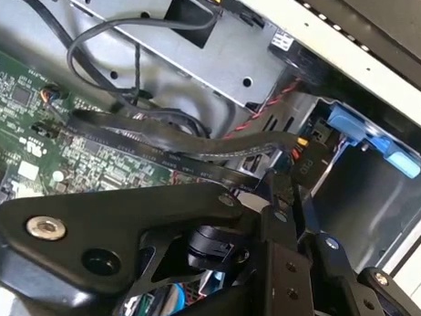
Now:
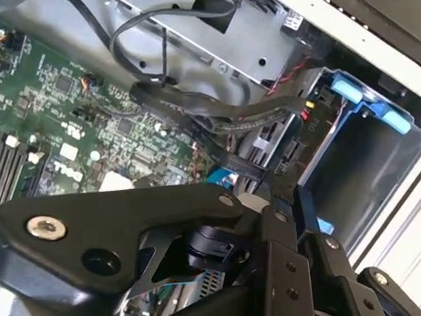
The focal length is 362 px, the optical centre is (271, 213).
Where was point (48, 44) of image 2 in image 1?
[3, 49]
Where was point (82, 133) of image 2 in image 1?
[44, 151]
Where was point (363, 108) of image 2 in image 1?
[363, 141]
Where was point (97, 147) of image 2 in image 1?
[60, 166]
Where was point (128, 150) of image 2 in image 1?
[97, 170]
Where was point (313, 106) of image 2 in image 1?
[305, 144]
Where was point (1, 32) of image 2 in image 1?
out of view
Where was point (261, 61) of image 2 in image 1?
[246, 81]
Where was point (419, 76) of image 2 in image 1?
out of view
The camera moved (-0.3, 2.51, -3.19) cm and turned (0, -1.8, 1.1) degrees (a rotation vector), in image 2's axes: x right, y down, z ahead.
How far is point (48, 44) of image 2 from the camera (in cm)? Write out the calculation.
Same point in image 1: (3, 49)
Lens distortion: too large to triangulate
Depth ~ 29.7 cm
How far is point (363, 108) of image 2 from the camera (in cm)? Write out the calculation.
Same point in image 1: (363, 141)
Lens distortion: small
With the camera's turn undone = (363, 141) rotated by (0, 1.8, -1.1) degrees = (374, 139)
Disparity in y = 139 - 108 = 31 px
Pixels from centre = 139 - 213 = -74 px
Depth = (focal length * move down - pixels from centre * move ahead) / disparity = (362 * 2.51 - (-74) * (-3.19)) / 31 = (908.62 - 236.06) / 31 = 672.56 / 31 = 21.7 cm
